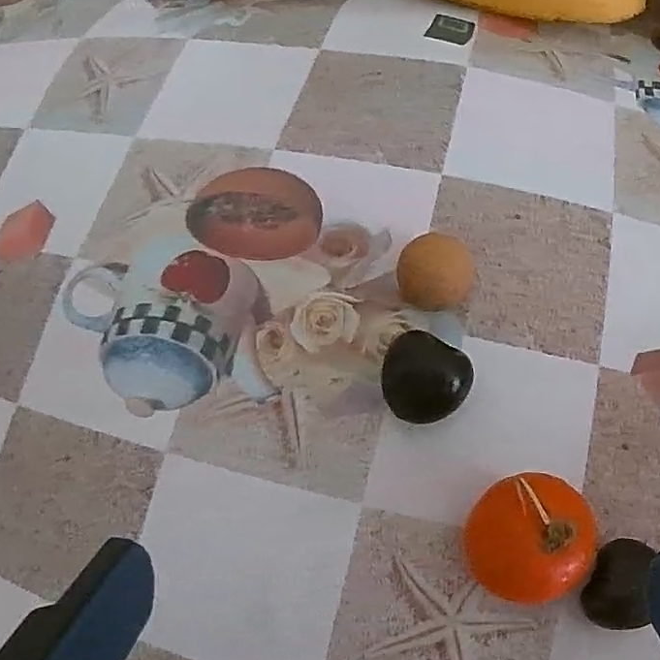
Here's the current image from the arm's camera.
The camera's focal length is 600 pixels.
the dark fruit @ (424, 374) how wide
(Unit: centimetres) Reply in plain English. Close to 2.6cm.
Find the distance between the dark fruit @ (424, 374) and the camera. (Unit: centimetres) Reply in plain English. Looks like 17.4cm.
